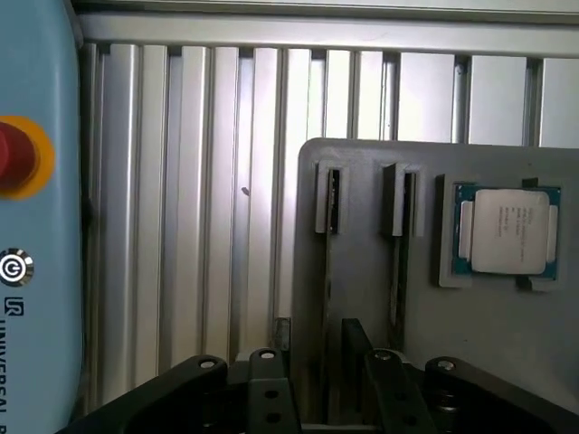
**Question:** From the camera, how far is the spot at <261, 214> in cm?
**Answer:** 19.8cm

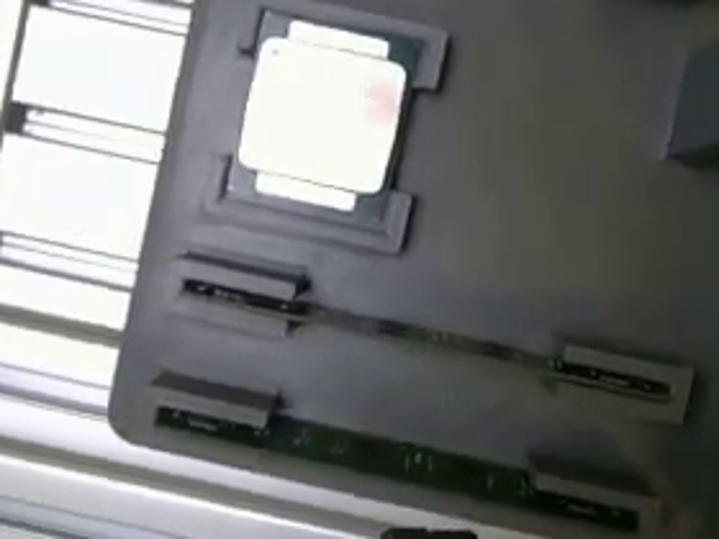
**Question:** From the camera, how far is the spot at <422, 93> in cm?
**Answer:** 29.4cm

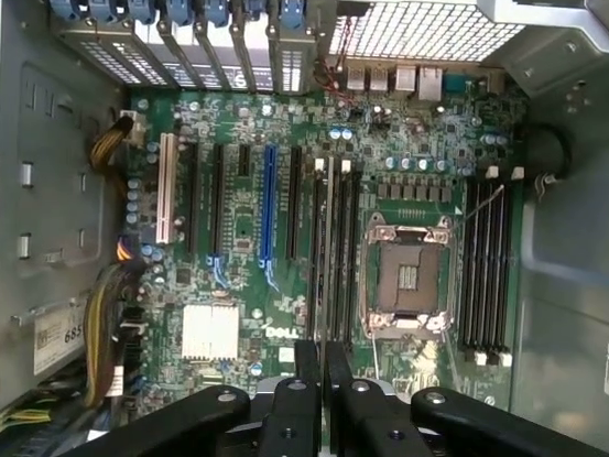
**Question:** From the camera, how far is the spot at <578, 89> in cm?
**Answer:** 27.9cm

